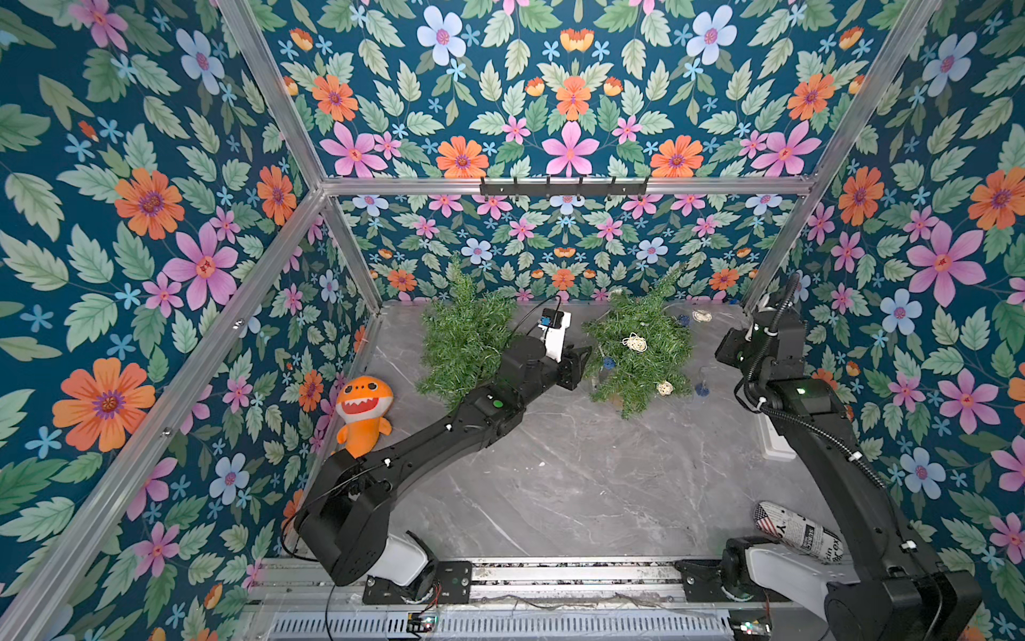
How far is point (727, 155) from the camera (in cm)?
91.1
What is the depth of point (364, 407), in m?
0.90
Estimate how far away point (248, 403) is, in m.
0.76
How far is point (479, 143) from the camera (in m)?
0.88
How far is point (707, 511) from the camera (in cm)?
84.5
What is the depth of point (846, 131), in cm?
83.9
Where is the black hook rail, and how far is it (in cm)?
(548, 189), 92.9 cm
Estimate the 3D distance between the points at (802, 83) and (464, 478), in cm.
109.9
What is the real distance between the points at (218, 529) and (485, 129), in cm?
92.0
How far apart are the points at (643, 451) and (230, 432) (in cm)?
84.3
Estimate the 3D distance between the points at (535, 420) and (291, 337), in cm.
59.5
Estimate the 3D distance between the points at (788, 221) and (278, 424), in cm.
132.6
